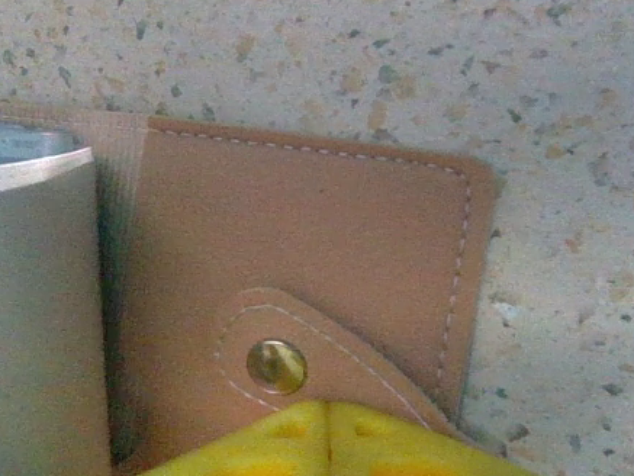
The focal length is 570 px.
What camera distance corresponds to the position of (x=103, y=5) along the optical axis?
0.10 meters

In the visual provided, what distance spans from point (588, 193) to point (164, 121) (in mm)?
72

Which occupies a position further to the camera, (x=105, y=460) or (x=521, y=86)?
(x=105, y=460)

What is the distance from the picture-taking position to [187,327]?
0.10 metres

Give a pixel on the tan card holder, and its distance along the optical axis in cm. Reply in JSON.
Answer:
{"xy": [295, 243], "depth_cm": 9.7}

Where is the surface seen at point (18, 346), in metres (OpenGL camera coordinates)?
(-0.042, -0.015, -0.080)

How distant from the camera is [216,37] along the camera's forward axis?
98mm

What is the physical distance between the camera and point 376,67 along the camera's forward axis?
0.09m

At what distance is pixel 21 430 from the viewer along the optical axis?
82 mm

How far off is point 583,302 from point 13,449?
0.09m

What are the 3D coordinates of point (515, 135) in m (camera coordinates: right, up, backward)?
(0.030, 0.015, -0.084)

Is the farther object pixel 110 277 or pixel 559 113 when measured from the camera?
pixel 110 277

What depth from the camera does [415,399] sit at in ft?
0.30

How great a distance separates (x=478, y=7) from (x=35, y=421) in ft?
0.29

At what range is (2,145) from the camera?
0.10 meters

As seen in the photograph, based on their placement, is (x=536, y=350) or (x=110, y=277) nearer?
(x=536, y=350)

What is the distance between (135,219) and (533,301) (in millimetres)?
71

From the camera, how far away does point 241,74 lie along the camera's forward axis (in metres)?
0.10
